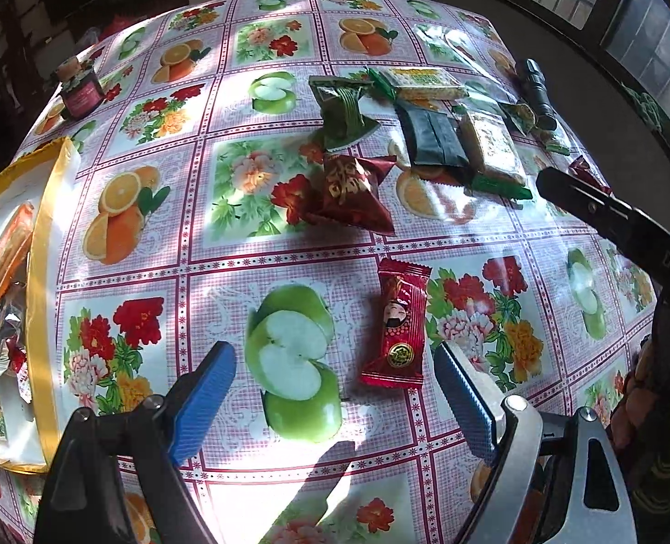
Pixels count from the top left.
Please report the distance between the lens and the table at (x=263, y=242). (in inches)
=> Its depth is about 6.5 inches.
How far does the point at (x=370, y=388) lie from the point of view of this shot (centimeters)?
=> About 14.0 centimeters.
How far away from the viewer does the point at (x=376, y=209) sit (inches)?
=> Its depth is about 6.1 inches.
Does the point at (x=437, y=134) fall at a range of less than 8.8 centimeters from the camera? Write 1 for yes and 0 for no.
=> 0
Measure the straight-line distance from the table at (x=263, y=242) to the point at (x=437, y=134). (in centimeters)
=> My estimate is 16.9 centimeters.
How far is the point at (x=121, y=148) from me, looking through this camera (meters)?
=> Approximately 0.193 meters.
